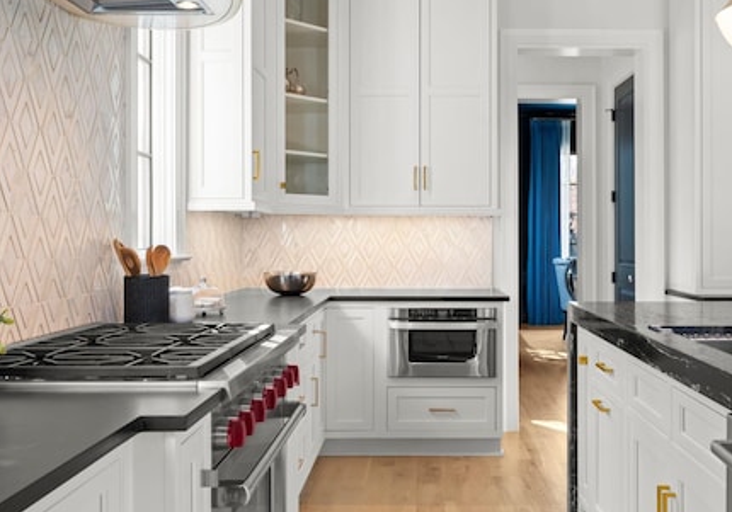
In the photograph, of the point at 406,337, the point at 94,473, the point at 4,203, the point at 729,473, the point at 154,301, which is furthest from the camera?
the point at 406,337

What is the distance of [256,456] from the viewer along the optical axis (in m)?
1.77

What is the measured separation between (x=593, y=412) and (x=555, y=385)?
10.8 ft

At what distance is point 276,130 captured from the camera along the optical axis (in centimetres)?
410

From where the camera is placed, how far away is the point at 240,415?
1706 millimetres

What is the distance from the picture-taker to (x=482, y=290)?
4458 millimetres

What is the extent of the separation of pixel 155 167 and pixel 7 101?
1.47m

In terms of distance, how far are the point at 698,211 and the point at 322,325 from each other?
2.11 m

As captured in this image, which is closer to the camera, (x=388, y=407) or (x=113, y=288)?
(x=113, y=288)

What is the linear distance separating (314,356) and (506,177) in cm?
178

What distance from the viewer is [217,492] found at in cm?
156

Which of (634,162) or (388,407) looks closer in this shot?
(388,407)

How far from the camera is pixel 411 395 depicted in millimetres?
4086

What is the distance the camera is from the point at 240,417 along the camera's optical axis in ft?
5.56

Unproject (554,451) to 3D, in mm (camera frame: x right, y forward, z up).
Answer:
(1028, 4171, -1068)

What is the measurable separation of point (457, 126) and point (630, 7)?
1.35 meters

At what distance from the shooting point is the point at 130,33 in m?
2.89

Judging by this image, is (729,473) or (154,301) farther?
(154,301)

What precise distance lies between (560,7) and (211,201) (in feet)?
8.02

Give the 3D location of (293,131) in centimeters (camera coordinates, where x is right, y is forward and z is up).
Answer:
(-39, 427, 68)

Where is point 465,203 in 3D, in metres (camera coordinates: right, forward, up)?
(0.57, 4.36, 0.30)

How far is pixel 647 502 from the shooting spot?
7.02 ft

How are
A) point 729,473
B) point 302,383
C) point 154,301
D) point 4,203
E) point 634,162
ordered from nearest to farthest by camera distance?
point 729,473, point 4,203, point 154,301, point 302,383, point 634,162
